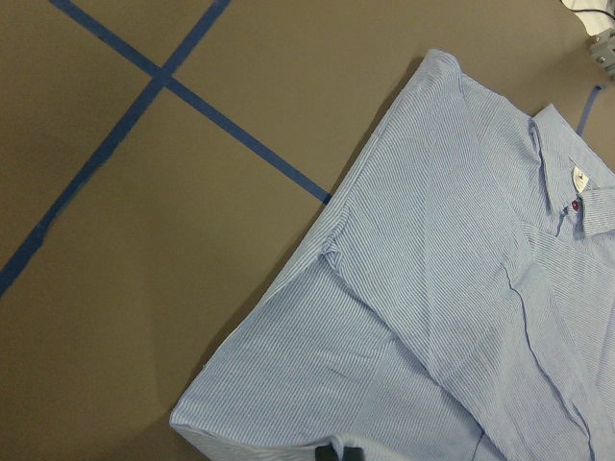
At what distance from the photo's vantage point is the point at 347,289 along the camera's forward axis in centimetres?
37.5

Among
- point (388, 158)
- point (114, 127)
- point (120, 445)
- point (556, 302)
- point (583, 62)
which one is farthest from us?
point (583, 62)

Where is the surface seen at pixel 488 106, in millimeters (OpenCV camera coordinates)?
(191, -135, 474)

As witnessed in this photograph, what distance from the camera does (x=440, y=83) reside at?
45.0 centimetres

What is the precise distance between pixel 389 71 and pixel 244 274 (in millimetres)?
241

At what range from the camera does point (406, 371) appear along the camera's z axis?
388mm

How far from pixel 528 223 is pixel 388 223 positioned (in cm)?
17.6

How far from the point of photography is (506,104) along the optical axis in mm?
483

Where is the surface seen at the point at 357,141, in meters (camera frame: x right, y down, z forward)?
(0.045, -0.082, 0.402)

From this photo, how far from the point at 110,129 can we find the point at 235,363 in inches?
7.49

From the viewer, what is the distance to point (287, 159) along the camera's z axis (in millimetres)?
370

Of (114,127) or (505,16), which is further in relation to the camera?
(505,16)

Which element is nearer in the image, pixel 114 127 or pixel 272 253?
pixel 114 127

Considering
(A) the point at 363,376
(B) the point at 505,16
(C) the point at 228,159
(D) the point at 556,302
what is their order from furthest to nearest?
(B) the point at 505,16 → (D) the point at 556,302 → (A) the point at 363,376 → (C) the point at 228,159

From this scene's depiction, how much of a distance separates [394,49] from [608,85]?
13.12 inches

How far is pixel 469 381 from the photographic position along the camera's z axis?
413 mm

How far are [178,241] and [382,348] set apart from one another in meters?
0.192

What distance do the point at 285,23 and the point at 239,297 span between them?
237mm

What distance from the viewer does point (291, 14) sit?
1.279 feet

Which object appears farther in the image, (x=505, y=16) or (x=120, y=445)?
(x=505, y=16)

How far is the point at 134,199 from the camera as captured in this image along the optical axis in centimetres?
31.5

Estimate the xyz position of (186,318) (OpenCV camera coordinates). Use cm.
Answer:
(-8.6, 6.1, 31.8)

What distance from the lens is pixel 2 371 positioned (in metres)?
0.269
